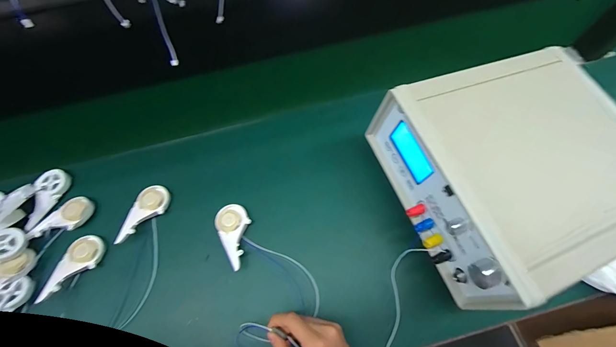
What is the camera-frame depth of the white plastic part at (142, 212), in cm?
43.3
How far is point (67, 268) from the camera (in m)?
0.398
